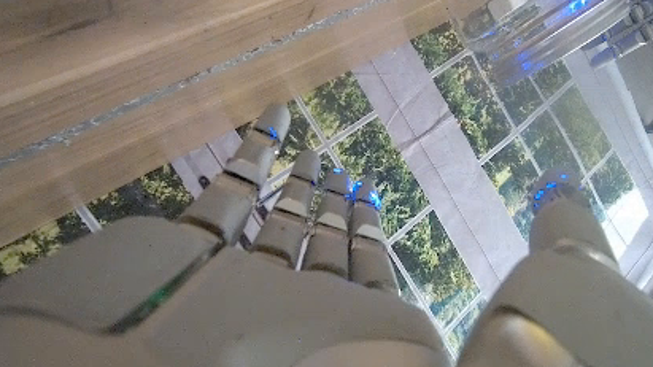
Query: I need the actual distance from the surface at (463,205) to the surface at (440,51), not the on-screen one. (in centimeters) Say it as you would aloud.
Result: thirty centimetres
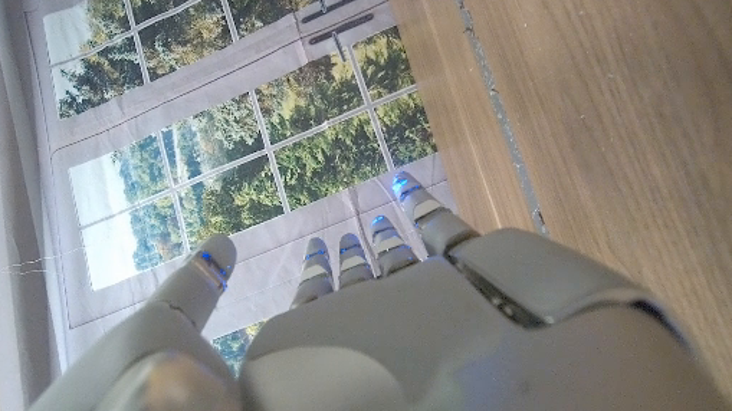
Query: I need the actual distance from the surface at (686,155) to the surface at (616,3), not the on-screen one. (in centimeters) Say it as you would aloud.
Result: seven centimetres
